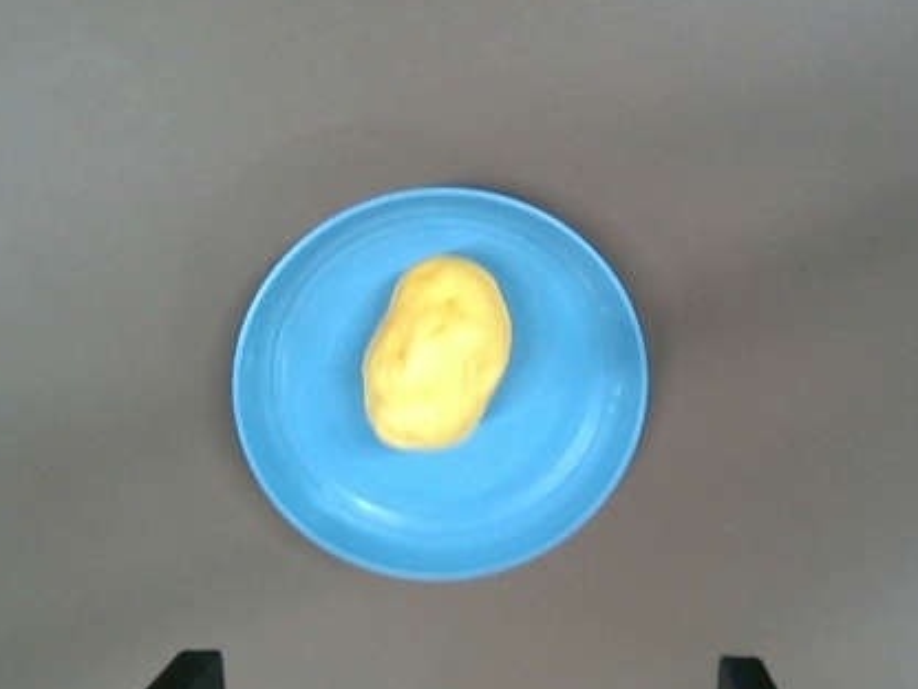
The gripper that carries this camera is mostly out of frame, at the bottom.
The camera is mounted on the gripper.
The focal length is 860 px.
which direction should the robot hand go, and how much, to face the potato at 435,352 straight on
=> left 1.2 in, up 1.5 in
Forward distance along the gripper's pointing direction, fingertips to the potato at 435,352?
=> ~8.8 in
